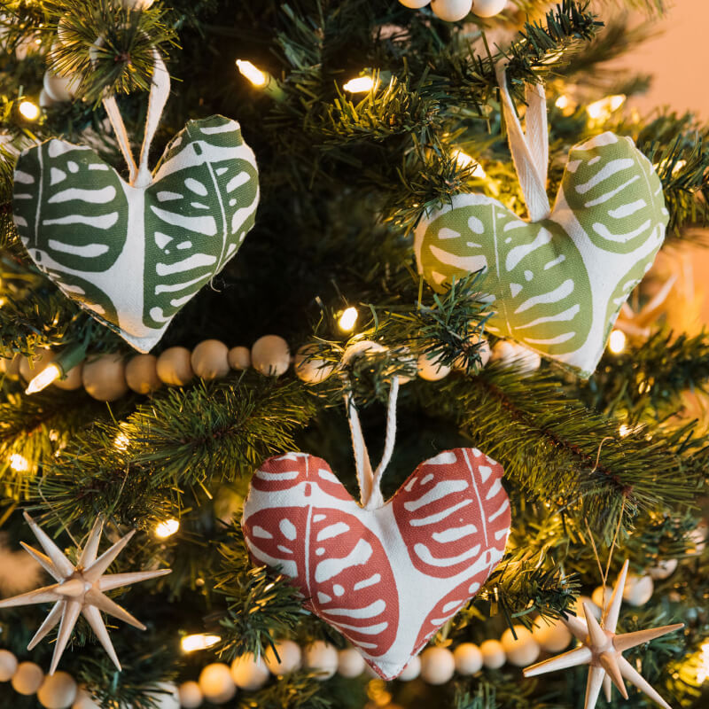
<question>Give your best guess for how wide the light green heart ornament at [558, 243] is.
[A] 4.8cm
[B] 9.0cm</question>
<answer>B</answer>
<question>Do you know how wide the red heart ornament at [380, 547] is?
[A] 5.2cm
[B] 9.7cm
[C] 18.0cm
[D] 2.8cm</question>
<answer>B</answer>
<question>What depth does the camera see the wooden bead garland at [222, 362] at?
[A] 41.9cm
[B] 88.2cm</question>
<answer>A</answer>
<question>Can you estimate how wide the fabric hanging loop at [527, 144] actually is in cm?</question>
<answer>1.5cm</answer>
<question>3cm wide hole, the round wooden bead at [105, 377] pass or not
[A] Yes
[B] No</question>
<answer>A</answer>
